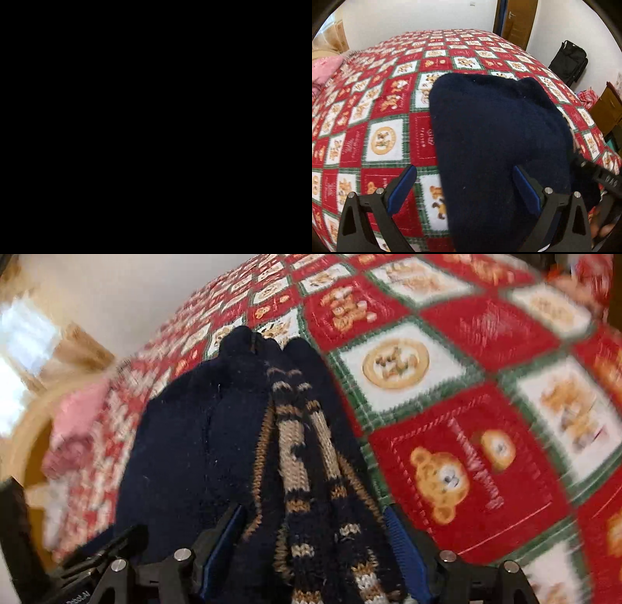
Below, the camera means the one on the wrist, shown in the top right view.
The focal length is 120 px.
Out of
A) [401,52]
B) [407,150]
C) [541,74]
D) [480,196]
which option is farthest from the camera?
[401,52]

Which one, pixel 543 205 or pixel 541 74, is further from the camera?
pixel 541 74

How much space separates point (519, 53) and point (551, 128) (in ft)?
1.747

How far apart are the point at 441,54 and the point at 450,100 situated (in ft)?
1.030

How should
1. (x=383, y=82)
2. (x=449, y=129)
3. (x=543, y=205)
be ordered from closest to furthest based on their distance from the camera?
(x=543, y=205)
(x=449, y=129)
(x=383, y=82)

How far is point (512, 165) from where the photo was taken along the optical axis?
0.105 meters

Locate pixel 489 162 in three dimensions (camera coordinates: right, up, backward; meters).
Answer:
(0.024, -0.028, -0.107)

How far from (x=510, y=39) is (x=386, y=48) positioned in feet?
6.596

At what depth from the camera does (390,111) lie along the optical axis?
199 millimetres

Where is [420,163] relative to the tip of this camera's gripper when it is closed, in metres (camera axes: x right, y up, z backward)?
(-0.058, -0.007, -0.021)

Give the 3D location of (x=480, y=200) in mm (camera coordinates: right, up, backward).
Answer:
(15, -59, -90)

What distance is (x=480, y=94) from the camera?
0.531 feet

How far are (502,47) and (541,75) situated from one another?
0.931 ft

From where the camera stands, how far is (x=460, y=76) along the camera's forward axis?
17.5cm

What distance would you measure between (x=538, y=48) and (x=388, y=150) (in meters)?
2.776

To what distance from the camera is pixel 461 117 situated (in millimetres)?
137

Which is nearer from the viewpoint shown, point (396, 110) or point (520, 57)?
point (396, 110)

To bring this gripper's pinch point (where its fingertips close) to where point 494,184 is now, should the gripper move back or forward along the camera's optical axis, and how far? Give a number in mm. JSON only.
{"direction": "back", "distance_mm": 34}

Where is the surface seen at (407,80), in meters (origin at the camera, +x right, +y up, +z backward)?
(-0.142, 0.131, -0.256)

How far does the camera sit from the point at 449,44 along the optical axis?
0.442 m

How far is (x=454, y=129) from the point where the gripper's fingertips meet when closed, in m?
0.039

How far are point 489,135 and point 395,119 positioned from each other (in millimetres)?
166

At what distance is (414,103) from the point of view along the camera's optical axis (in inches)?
8.34

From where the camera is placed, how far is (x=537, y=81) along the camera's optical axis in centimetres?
17.5

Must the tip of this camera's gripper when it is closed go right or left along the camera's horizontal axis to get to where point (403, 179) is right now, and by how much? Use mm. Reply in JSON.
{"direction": "left", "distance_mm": 48}

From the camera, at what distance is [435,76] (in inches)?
10.52
